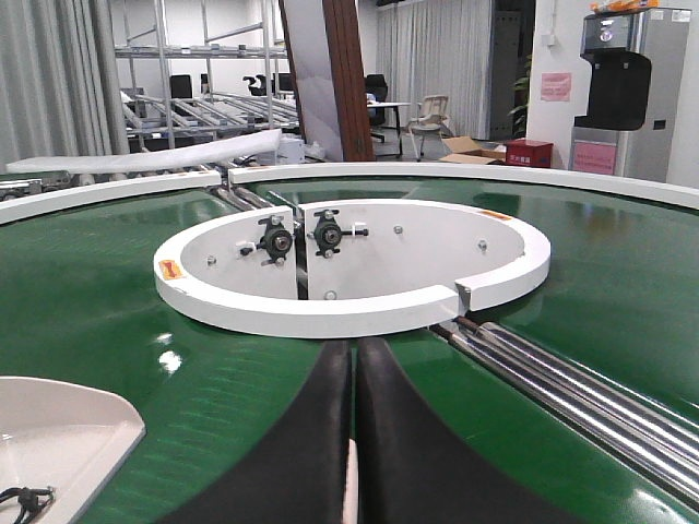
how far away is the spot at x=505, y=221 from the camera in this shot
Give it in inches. 39.4 in
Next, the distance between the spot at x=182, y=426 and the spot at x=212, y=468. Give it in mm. 69 mm
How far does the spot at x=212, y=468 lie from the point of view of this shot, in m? 0.442 m
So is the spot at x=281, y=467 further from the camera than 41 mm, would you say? Yep
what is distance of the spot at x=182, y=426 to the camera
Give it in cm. 49.5 cm
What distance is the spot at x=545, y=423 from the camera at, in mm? 490 mm
